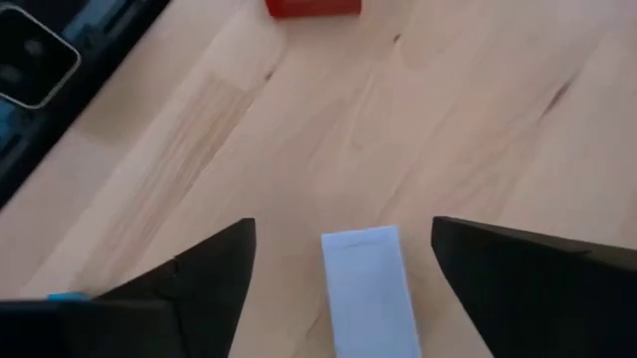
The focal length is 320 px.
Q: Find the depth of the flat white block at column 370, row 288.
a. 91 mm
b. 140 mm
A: b
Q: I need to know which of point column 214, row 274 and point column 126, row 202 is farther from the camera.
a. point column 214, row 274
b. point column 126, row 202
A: b
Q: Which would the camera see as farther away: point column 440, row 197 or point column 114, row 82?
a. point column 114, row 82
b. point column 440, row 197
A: a
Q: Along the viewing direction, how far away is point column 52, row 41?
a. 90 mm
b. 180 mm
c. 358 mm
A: b
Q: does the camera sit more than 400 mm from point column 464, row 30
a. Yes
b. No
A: b
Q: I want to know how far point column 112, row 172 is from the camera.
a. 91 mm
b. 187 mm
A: b
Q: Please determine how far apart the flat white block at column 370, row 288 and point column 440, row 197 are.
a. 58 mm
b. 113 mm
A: a
